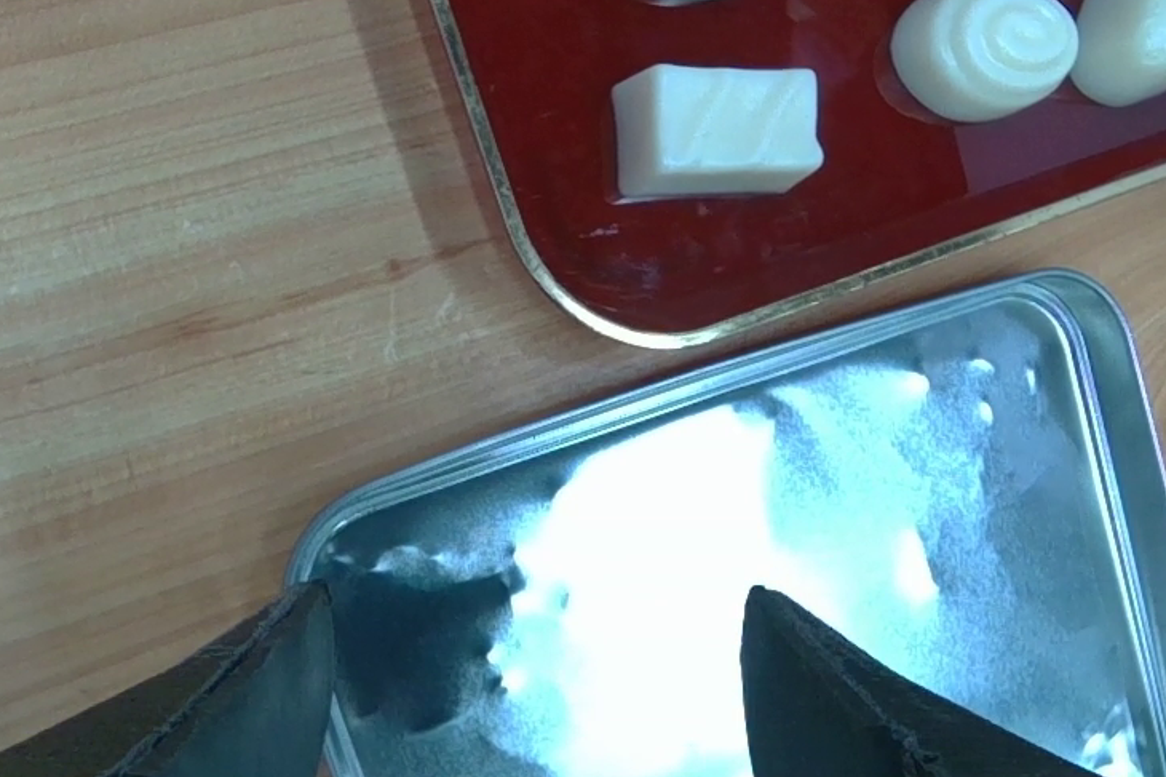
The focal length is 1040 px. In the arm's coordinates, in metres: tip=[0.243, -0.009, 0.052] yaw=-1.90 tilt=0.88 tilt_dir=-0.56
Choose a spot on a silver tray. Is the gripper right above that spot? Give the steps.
Silver tray: pixel (900, 467)
Where the gripper would land: (473, 584)
Offset right in the picture: about 0.092 m
Offset up in the picture: about 0.023 m
Picture right, in the arm's axes = (cos(yaw), sin(yaw)) = (cos(-1.90), sin(-1.90)) = (-0.323, -0.946)
Picture up, in the arm's axes = (-sin(yaw), cos(yaw)) = (0.946, -0.323)
Move = offset right * picture right + offset up * picture up = 0.092 * (-0.323, -0.946) + 0.023 * (0.946, -0.323) = (-0.008, -0.094) m
Target = tip + move = (0.243, -0.009) + (-0.008, -0.094) = (0.235, -0.103) m
Distance to move = sqrt((-0.008)^2 + (-0.094)^2) = 0.094 m
Lined up (within 0.02 m)? 0.094 >= 0.02, so no
